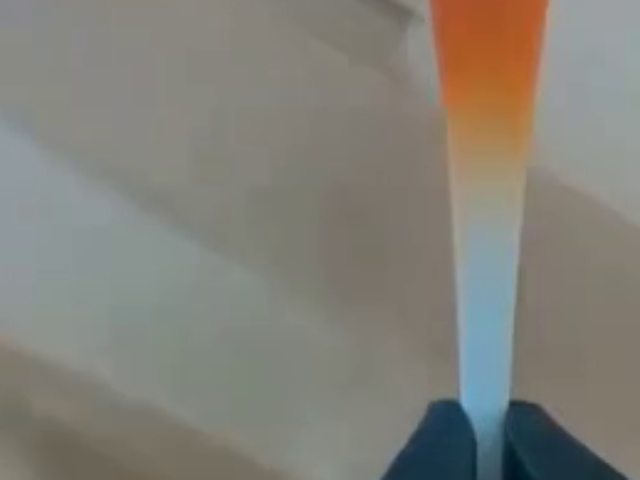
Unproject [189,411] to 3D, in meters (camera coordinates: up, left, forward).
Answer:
(-0.033, 0.025, 0.159)

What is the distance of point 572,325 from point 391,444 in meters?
0.041

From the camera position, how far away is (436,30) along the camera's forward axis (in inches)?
5.87

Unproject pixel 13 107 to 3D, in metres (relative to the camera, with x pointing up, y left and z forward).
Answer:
(0.025, 0.058, 0.166)

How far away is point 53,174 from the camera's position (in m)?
0.164

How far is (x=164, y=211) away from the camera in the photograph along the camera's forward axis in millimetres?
161

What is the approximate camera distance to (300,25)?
0.518 feet

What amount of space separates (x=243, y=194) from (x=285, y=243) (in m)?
0.012

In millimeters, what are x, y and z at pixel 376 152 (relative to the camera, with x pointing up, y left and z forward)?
(16, -11, 155)

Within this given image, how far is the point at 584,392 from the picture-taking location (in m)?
0.147

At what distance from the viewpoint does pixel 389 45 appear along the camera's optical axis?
6.10 inches

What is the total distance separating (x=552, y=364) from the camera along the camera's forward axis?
14.8 centimetres

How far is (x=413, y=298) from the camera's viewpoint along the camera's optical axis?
0.153 meters

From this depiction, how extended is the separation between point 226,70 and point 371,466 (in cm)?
8.0

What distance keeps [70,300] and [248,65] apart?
2.23 inches

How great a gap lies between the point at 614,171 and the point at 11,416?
0.412ft

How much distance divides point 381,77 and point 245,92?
0.085ft

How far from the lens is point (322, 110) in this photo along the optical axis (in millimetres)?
157
